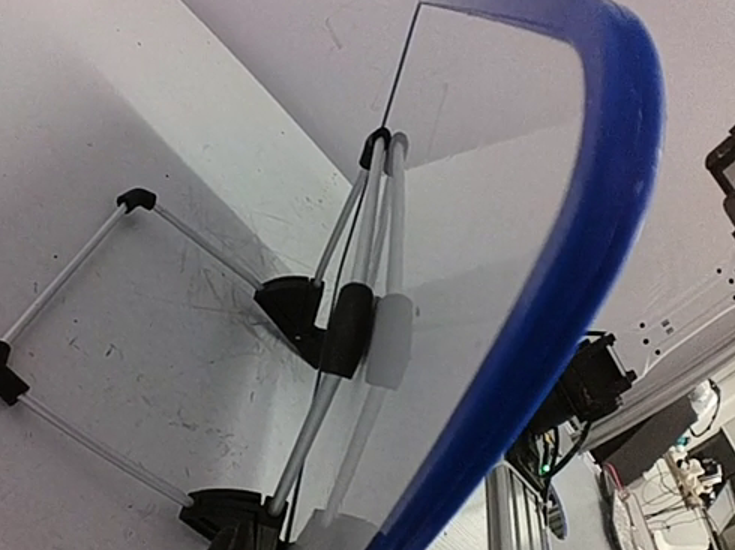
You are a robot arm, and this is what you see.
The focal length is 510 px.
Between pixel [261, 370] and pixel [44, 179], the one that lies farther from the camera is pixel [261, 370].
Of pixel [2, 27] and pixel [642, 249], the one farther from the camera is pixel [642, 249].
Measured from the camera, pixel [197, 300] is 0.278 metres away.
The estimated depth of pixel [201, 26] from the camera is 0.570 metres.
Looking through the camera, pixel [348, 129] is about 0.661 metres away.
